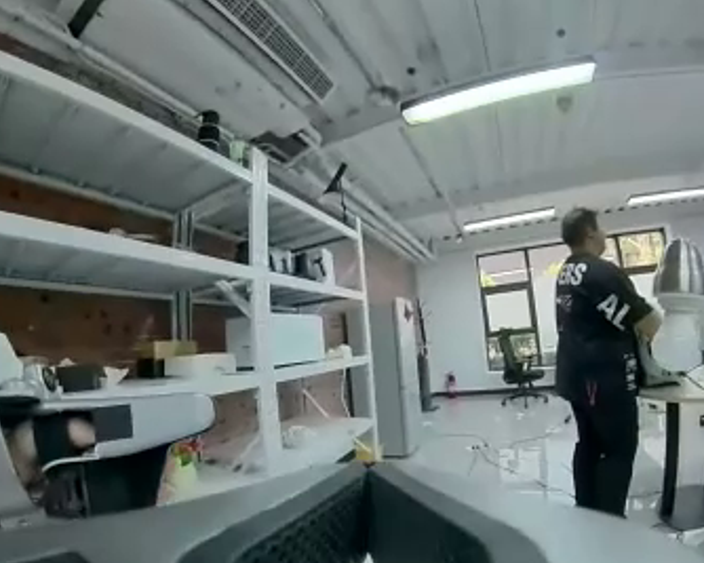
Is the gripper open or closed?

I can't tell, because the gripper's jaws aren't clearly visible in this view.

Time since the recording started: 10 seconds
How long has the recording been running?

10 seconds

Estimate the distance between the camera and the person at pixel (599, 365). (Unit: meters) Digits only.

1.16

At what distance from the camera does point (504, 165) appear (meters)? Digits only.

3.25

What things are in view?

Shelves, boxes, a person, a chair, a table, windows, ceiling lights, floor cables

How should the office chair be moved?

Hold it by its backrest and roll it slowly, steering clear of the cables on the floor.

What's the camera depth reading for point (519, 422) (meters)? Digits only.

3.20

Which of these two is further from the camera: point (426, 203), point (369, 106)?

point (426, 203)

